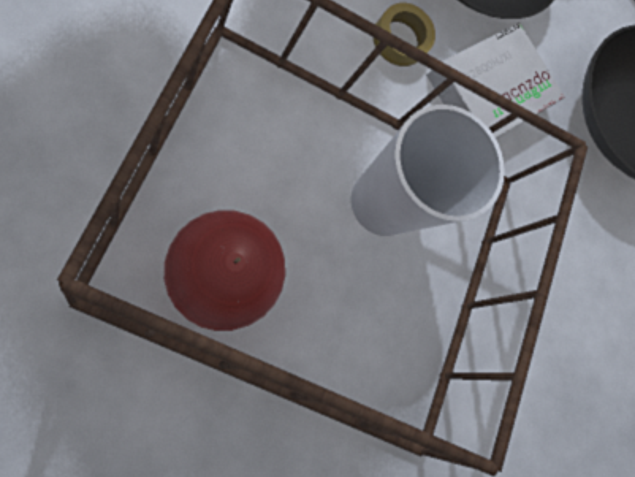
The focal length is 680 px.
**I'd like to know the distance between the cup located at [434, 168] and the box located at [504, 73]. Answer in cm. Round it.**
12 cm

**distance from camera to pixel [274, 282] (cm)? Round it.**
42 cm

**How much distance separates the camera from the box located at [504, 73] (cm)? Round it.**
54 cm

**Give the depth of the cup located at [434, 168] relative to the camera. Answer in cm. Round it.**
48 cm

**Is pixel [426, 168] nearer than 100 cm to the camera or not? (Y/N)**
Y

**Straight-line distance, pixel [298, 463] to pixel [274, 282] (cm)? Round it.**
13 cm

